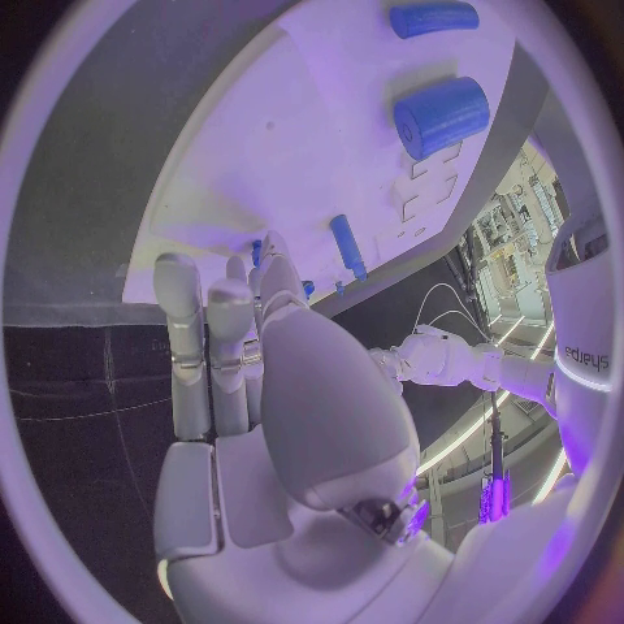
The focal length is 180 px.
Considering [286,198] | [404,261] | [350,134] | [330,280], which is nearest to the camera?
[350,134]

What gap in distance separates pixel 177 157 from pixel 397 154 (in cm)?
15.2

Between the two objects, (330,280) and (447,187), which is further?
(330,280)

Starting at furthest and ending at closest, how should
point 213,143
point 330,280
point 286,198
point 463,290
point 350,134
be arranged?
point 463,290
point 330,280
point 286,198
point 350,134
point 213,143

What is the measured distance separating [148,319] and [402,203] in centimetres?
34.9

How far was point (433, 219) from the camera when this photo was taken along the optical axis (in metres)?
0.240

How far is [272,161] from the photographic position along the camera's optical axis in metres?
0.088

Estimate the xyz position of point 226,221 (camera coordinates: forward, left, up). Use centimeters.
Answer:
(11.2, 5.7, 5.1)

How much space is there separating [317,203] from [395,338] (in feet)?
2.467

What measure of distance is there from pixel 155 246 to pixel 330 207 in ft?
0.473

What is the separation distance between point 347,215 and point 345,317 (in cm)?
71.2

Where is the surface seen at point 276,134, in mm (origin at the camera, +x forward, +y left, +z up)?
(74, 16, 75)

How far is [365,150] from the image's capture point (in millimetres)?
101

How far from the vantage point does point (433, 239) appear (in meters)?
0.353

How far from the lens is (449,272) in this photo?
0.634 m

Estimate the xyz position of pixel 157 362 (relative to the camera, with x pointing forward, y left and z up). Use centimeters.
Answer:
(56.3, 61.5, -16.9)

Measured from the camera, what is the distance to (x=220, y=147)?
2.64 inches

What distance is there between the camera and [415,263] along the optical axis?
1.728 feet

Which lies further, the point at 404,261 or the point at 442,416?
the point at 442,416

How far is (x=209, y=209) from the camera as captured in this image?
9.6 cm

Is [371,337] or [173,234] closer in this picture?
[173,234]

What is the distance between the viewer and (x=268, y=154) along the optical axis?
0.272 feet

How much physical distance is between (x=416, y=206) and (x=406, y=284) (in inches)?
26.08
